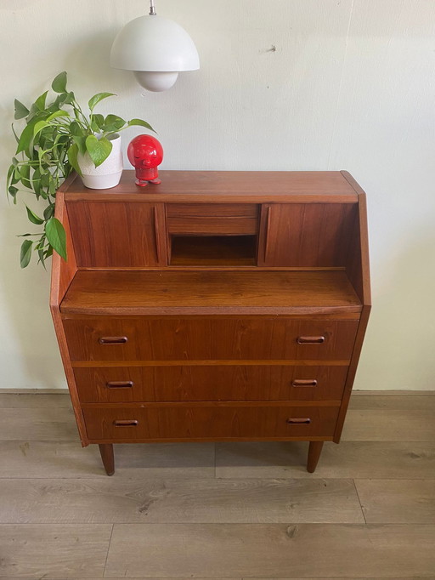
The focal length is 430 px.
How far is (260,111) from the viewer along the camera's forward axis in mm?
1432

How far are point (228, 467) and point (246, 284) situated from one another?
0.80 meters

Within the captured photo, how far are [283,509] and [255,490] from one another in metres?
0.12

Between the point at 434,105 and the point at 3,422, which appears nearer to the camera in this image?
the point at 434,105

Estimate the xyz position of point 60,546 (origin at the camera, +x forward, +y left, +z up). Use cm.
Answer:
(143, 52, -85)

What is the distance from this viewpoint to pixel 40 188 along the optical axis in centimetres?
128

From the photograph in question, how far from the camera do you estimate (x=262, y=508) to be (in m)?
1.55

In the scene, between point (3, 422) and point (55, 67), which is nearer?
point (55, 67)

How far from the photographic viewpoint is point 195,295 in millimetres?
1281

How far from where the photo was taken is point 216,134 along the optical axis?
1.47 m

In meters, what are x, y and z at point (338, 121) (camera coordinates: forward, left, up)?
(1.45, -0.41, 0.57)

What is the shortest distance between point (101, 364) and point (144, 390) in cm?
17

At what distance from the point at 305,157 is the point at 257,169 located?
169 millimetres

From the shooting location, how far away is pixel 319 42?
1337mm

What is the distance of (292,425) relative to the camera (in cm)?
150

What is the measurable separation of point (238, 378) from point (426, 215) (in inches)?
37.0

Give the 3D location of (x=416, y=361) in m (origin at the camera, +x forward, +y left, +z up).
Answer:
(1.95, -0.90, -0.32)

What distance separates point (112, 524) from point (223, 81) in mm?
1532

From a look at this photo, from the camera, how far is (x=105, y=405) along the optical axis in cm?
143

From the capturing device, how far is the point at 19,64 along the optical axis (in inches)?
53.2

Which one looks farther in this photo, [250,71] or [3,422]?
[3,422]
